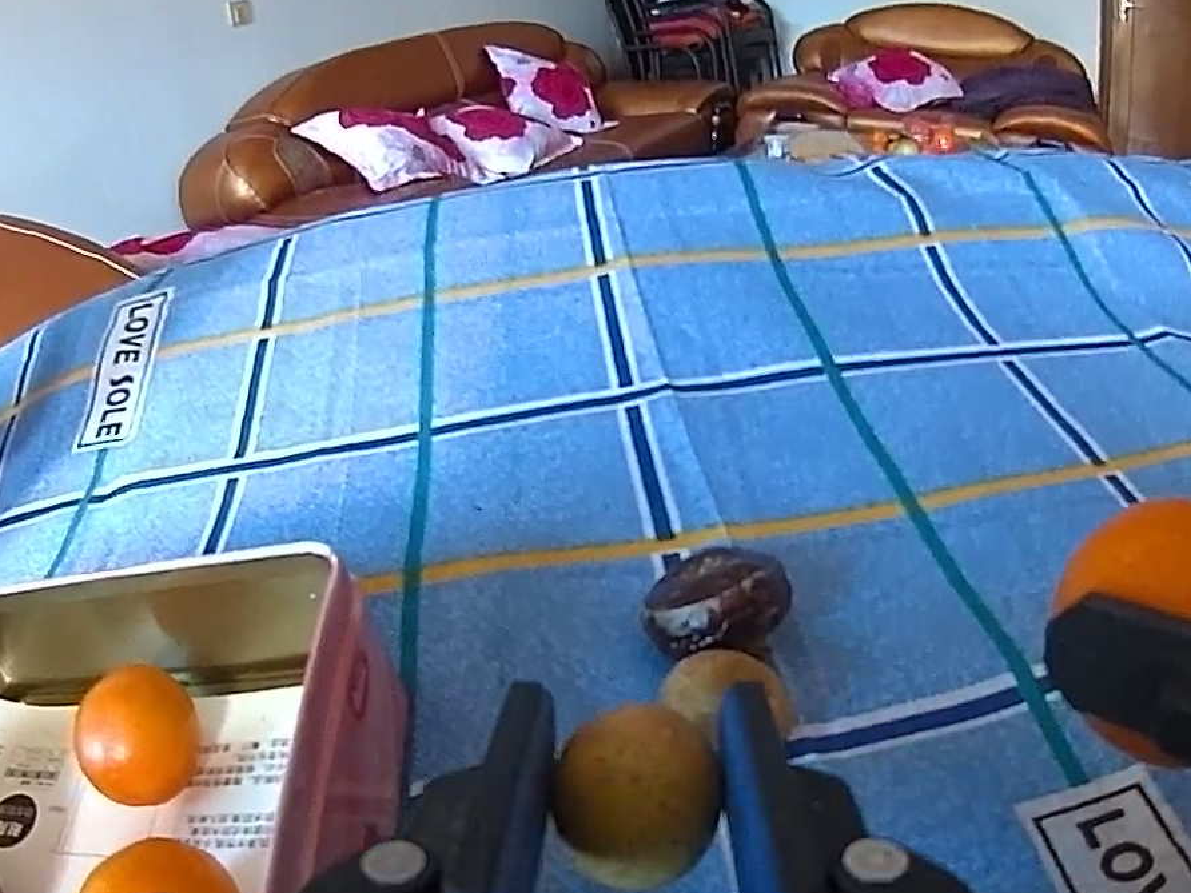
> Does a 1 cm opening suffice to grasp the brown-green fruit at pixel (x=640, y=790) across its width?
no
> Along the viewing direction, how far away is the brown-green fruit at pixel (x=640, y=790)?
10.5 cm
